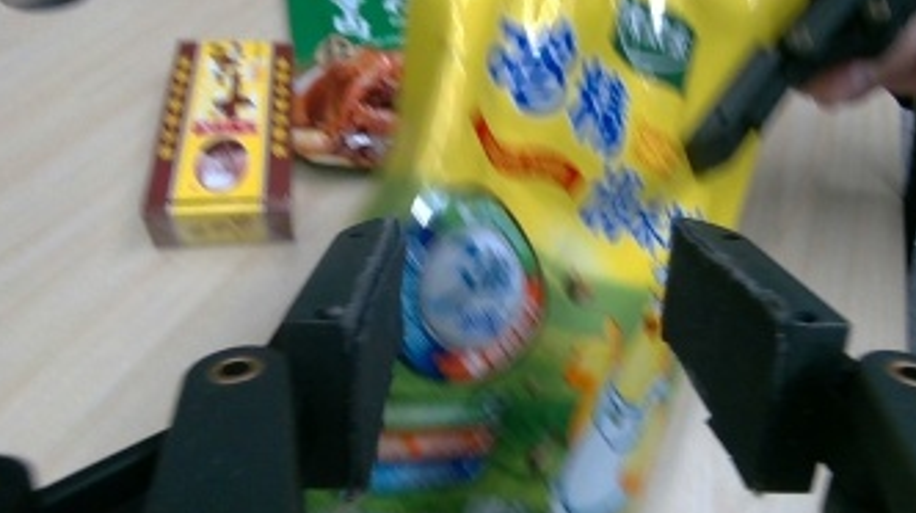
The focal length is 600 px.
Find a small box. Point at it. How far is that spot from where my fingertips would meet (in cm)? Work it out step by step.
Where the fingertips would meet: pixel (533, 266), depth ≈ 11.4 cm
Small box: pixel (216, 202), depth ≈ 25.0 cm
Ahead = object depth − fingertip depth = 25.0 − 11.4 = 13.6 cm
Right of the fingertips ≈ -12.1 cm
Down from the fingertips ≈ -1.8 cm
Straight-line distance = √(ahead² + right² + down²) = √(13.6² + (-12.1)² + (-1.8)²) = 18.3 cm
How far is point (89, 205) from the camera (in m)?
0.269
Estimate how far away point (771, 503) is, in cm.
22.8
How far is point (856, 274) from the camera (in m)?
0.308
